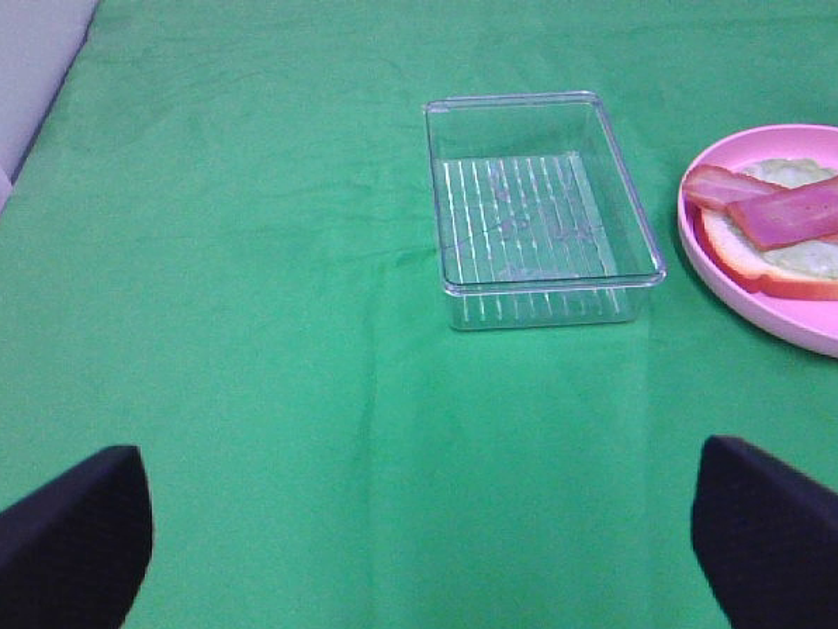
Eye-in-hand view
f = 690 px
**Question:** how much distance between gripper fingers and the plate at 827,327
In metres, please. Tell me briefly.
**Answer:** Estimated at 0.408 meters.

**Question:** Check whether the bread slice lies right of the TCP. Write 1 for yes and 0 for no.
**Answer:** 1

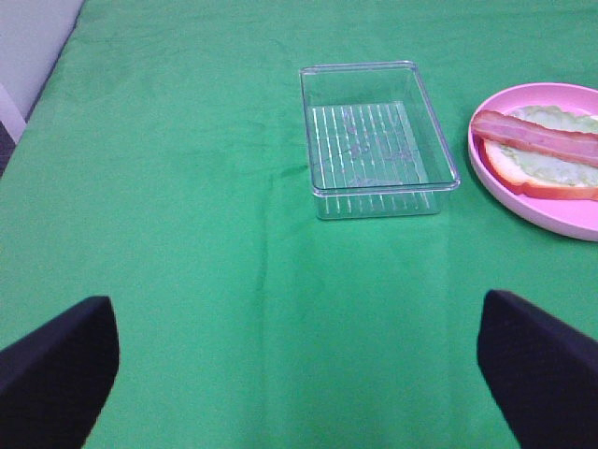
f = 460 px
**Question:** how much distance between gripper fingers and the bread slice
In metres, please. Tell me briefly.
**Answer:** Estimated at 0.401 meters.

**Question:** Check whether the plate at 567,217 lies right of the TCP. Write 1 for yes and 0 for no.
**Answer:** 1

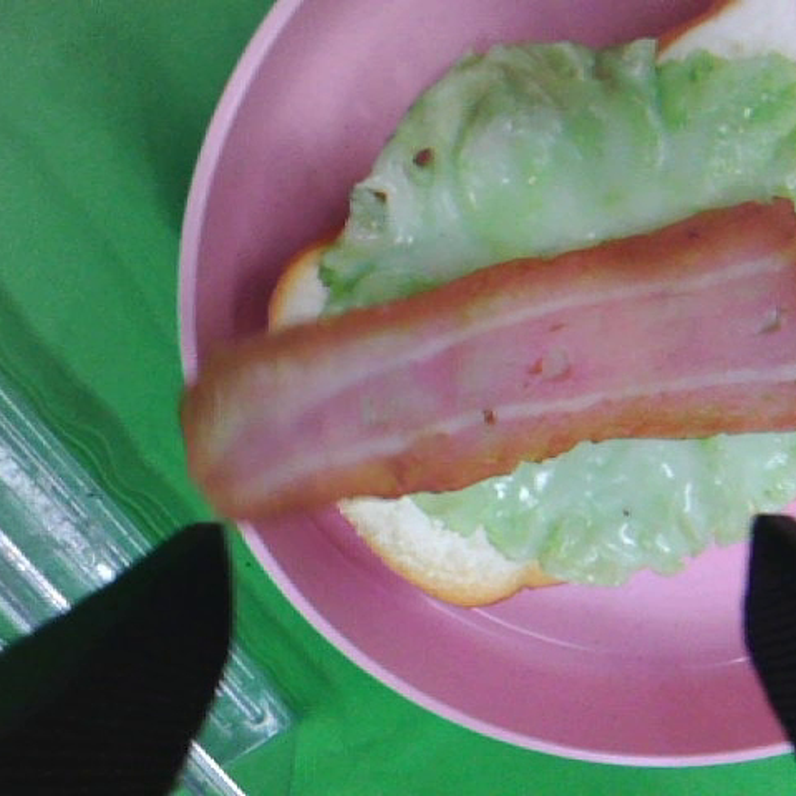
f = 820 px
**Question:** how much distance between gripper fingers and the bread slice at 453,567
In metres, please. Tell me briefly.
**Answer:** Estimated at 0.075 meters.

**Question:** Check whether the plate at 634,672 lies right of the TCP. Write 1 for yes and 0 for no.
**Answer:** 1

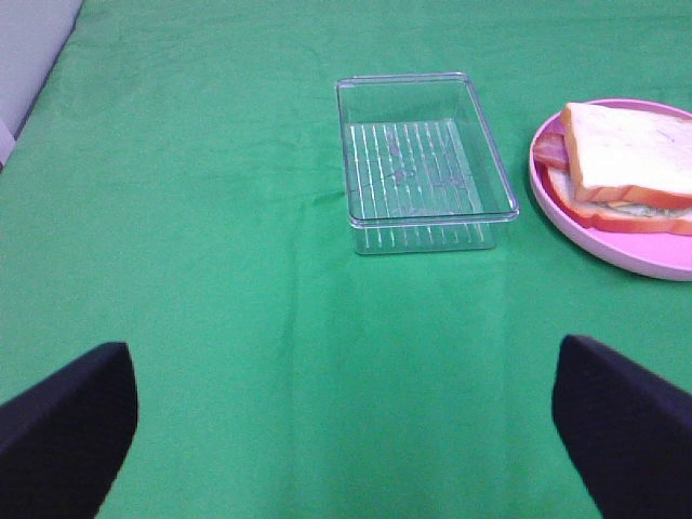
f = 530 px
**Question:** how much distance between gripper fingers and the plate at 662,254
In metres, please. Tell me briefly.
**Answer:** Estimated at 0.415 meters.

